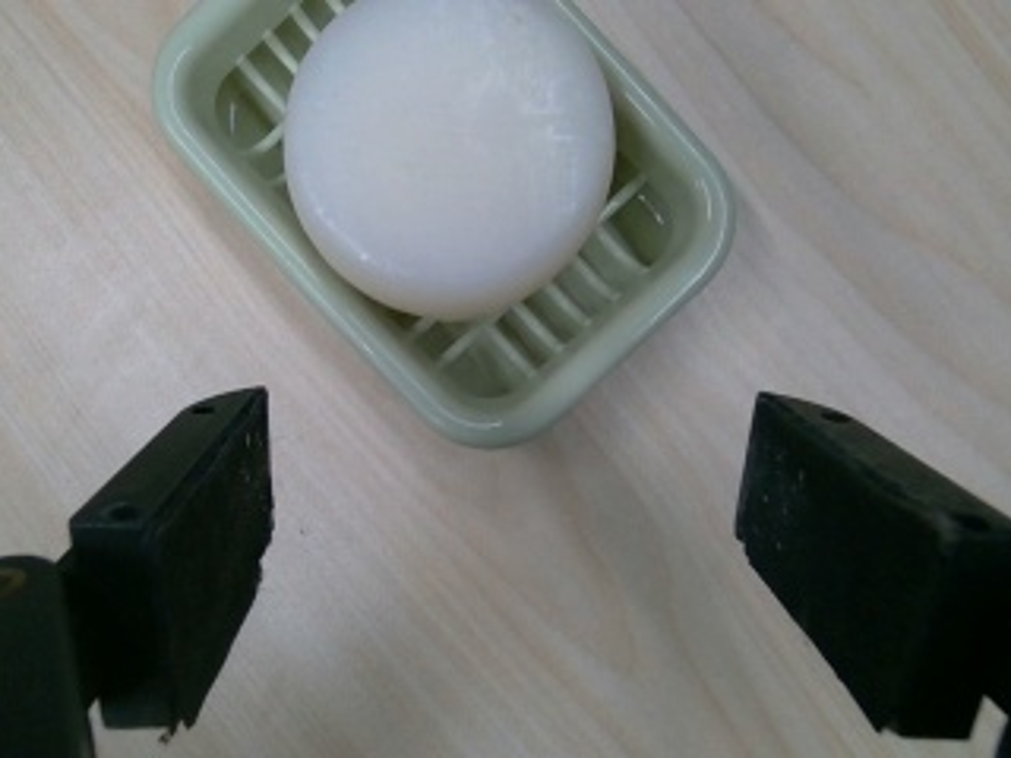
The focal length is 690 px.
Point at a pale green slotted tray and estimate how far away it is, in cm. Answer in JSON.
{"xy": [491, 374], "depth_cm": 17.4}
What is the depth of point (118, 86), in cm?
18.5
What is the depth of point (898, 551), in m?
0.07
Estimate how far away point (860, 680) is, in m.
0.07
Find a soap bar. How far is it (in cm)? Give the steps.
Location: (450, 131)
Opposite edges: (285, 161), (611, 161)
Size in pixels = 611 - 285 = 326 px
Real size ≈ 6.2 cm
Depth = focal length * real size / size in pixels = 690 * 6.2 / 326 = 13.1 cm
